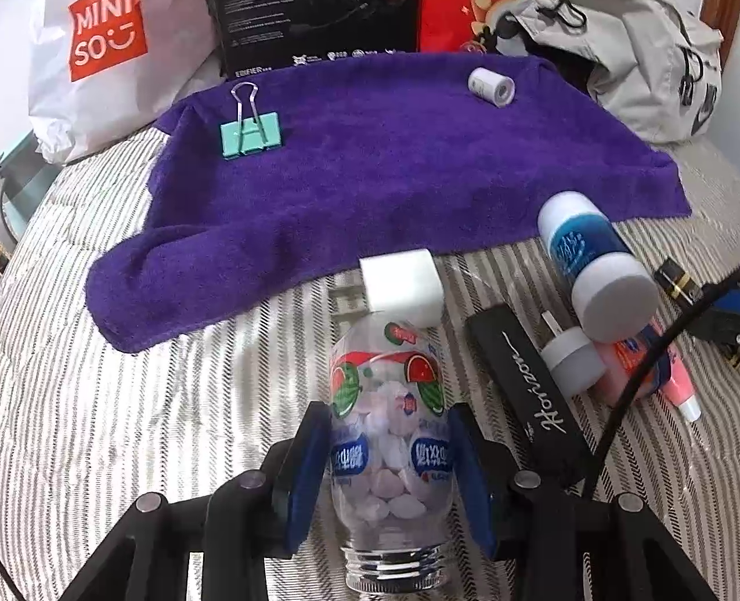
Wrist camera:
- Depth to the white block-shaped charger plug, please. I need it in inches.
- That's 5.2in.
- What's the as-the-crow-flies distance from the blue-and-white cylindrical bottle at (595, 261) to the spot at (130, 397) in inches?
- The distance is about 8.1in.
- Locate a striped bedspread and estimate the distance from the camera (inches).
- (104, 383), 5.4in
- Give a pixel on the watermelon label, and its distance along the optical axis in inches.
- (389, 429), 3.5in
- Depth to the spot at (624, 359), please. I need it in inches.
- Roughly 4.6in from the viewpoint.
